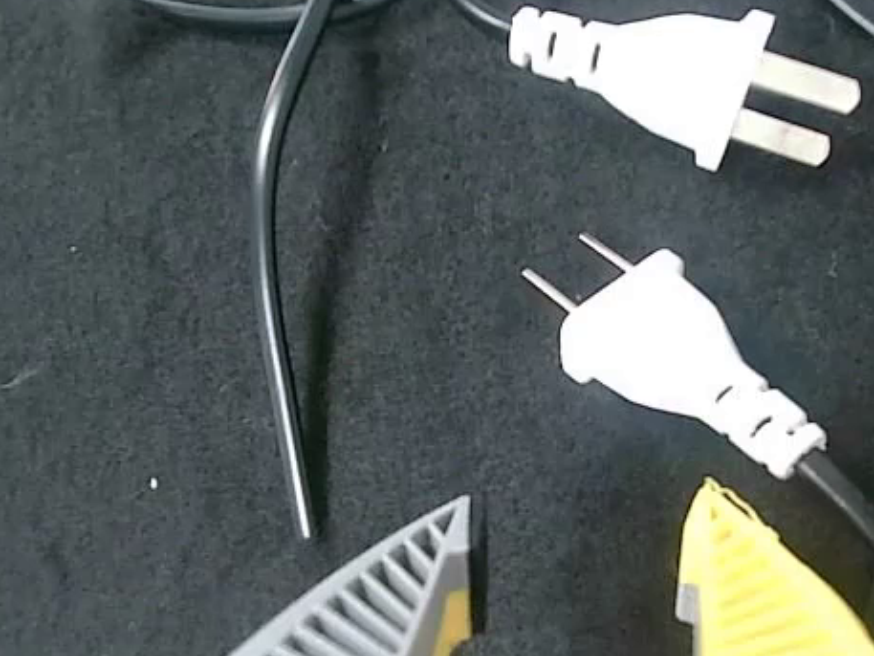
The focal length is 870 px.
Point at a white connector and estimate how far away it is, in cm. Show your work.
Position in the image: (679, 73)
Edges: (684, 146), (685, 14)
Size in the image = sqrt((685 - 684)^2 + (146 - 14)^2) = 132 px
Actual size ≈ 2.0 cm
Distance from the camera = focal length * actual size / size in the image = 870 * 2.0 / 132 = 13.2 cm
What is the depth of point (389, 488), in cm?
15.9
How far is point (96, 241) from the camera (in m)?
0.19
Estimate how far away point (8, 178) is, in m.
0.20
